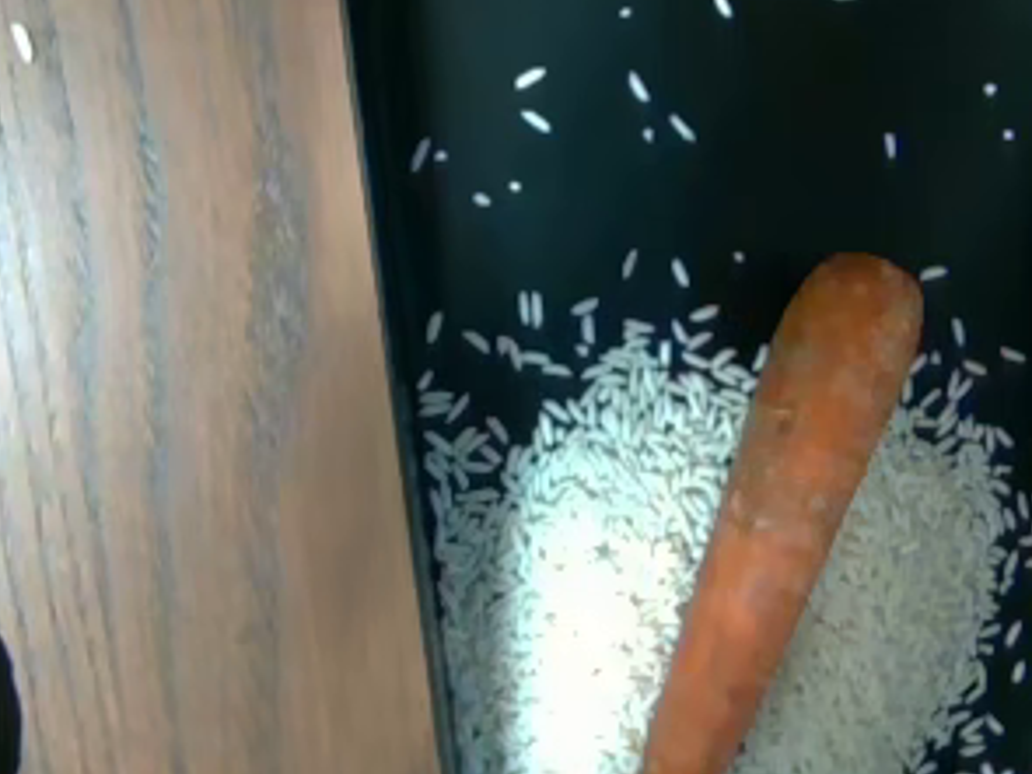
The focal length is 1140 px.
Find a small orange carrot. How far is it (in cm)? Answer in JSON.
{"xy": [781, 530], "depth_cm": 22.7}
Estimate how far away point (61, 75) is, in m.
0.210
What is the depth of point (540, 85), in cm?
22.9
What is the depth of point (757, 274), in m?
0.245
